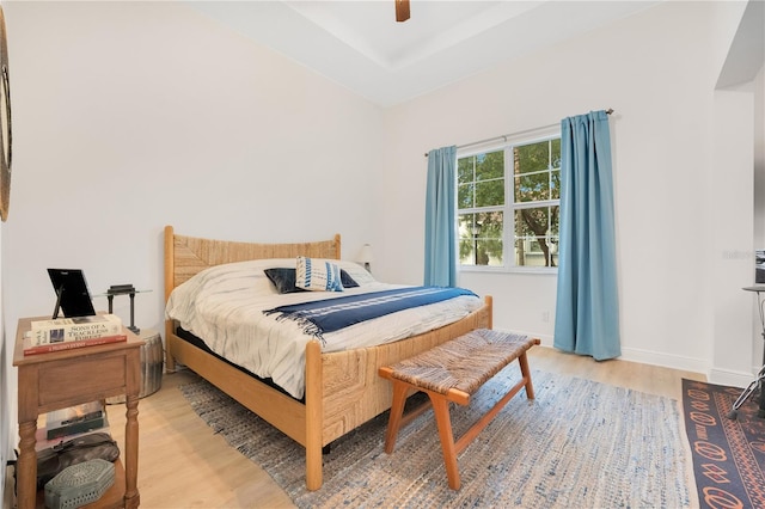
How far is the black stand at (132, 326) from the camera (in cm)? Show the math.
Opposite edges: (132, 284), (132, 331)
Actual size ≈ 33.0 cm
Size in the image = 331 - 284 = 47 px
Focal length ≈ 330 px
Depth = focal length · actual size / size in the image = 330 · 33.0 / 47 = 231.7 cm
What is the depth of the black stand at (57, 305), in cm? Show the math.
Opposite edges: (61, 286), (54, 319)
Actual size ≈ 13.5 cm
Size in the image = √((61 - 54)² + (319 - 286)²) = 34 px
Depth = focal length · actual size / size in the image = 330 · 13.5 / 34 = 131.0 cm
